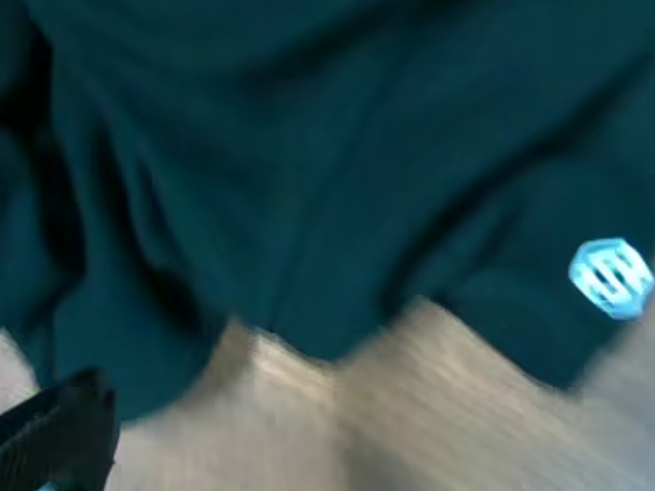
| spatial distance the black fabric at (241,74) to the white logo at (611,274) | 99 mm |
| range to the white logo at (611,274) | 154 mm |
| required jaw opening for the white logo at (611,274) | 22 mm |
